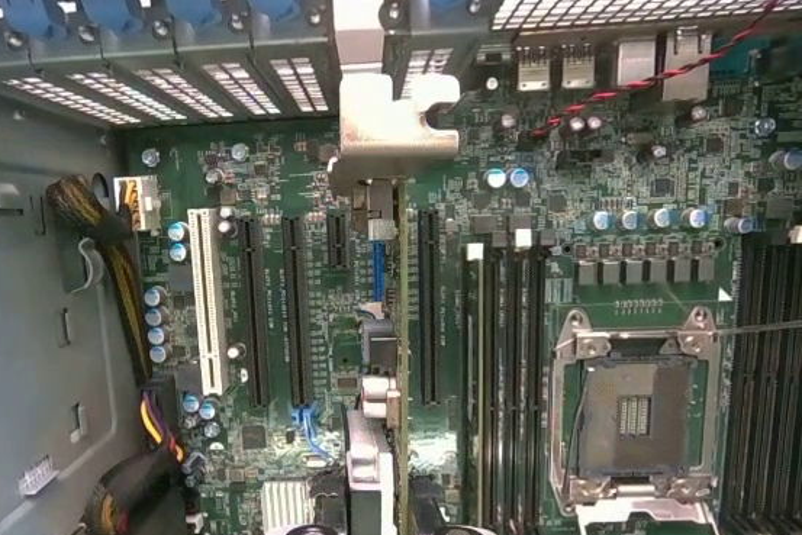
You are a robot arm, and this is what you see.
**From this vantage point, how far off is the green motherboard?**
Around 0.249 metres

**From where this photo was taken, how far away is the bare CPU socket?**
Around 0.267 metres

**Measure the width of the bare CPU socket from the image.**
Around 0.050 metres

